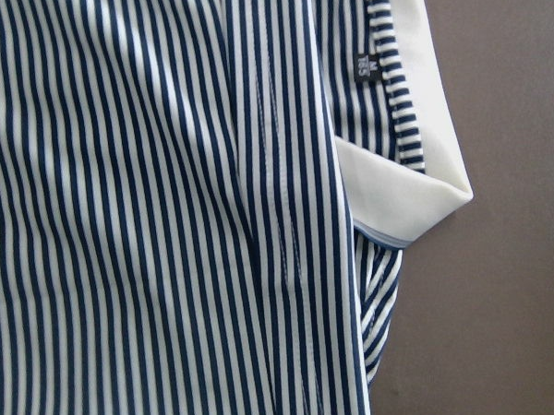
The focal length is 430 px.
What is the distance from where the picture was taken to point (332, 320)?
0.19m

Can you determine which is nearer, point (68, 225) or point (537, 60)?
point (68, 225)

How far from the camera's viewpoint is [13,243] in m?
0.20

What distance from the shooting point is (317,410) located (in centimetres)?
18.9

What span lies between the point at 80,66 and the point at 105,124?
30mm

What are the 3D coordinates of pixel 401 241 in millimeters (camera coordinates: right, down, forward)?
(58, 16, 198)

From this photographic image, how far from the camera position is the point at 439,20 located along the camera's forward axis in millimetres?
217

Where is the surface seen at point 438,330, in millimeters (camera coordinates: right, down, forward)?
(78, 60, 206)

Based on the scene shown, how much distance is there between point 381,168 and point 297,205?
0.142 ft

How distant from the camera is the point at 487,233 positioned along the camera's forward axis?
211mm

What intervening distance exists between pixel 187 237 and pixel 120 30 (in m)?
0.10

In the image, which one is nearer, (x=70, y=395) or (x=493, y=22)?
(x=70, y=395)

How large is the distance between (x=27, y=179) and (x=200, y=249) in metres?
0.09

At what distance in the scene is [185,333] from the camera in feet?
0.64

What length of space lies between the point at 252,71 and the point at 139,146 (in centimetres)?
6.3

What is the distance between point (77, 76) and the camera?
202 millimetres

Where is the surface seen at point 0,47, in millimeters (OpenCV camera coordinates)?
(-132, -76, 203)

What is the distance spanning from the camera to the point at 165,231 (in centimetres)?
19.9

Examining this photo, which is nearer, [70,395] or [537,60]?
[70,395]

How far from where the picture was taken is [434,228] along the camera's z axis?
0.21 m

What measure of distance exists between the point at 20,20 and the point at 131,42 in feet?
0.18
